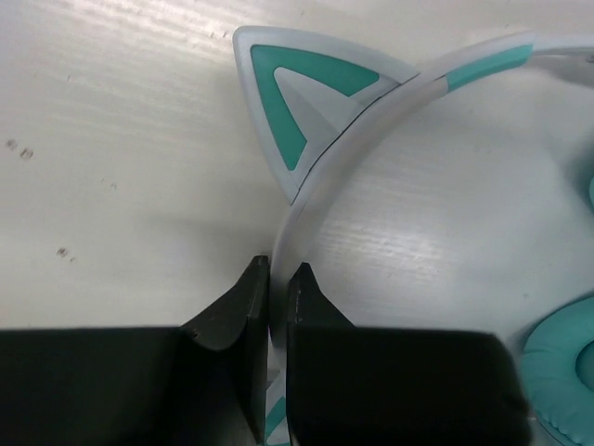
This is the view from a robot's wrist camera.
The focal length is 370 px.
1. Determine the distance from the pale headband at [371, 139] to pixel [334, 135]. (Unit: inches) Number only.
0.4
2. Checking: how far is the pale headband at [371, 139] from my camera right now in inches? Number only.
4.3
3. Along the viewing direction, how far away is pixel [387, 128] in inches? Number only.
4.3
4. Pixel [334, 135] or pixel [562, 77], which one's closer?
pixel [334, 135]
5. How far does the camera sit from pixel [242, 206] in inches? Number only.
5.6
